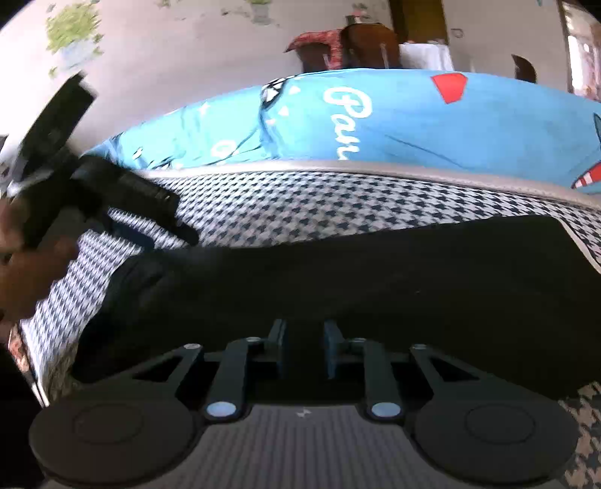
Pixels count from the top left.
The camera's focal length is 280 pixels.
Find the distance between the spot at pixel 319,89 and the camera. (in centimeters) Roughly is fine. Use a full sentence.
Along the camera's viewing axis, the spot at pixel 319,89 is 43 cm out.
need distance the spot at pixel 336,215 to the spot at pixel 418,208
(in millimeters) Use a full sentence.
As the crow flies, the spot at pixel 336,215 to the spot at pixel 418,208 is 100 mm.
